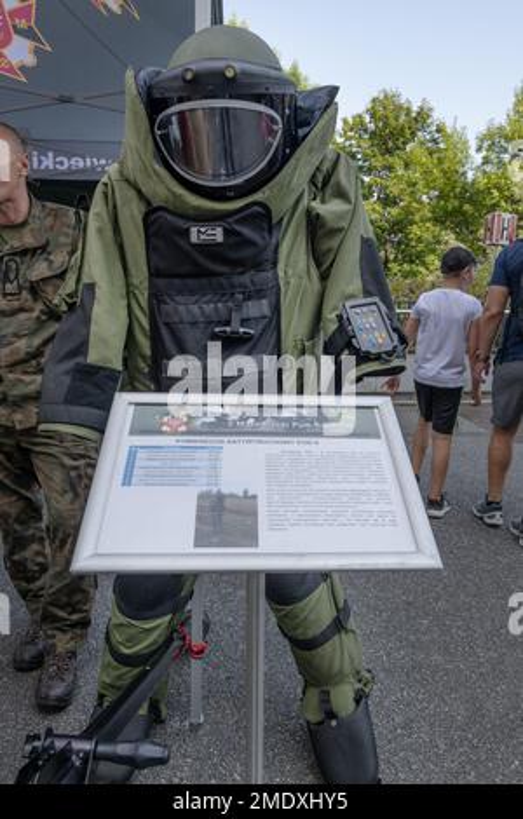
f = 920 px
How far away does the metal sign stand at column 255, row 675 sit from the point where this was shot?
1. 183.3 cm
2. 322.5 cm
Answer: 1
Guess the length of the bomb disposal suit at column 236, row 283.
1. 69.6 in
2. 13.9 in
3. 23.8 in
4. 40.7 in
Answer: 1
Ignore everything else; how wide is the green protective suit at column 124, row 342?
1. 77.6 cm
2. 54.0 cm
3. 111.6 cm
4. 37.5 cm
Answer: 1
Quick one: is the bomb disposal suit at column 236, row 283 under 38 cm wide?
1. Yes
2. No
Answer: 2
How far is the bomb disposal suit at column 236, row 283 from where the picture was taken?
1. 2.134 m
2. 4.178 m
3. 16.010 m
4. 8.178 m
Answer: 1
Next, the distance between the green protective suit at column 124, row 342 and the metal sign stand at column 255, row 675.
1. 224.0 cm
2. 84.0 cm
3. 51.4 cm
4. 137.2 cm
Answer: 2
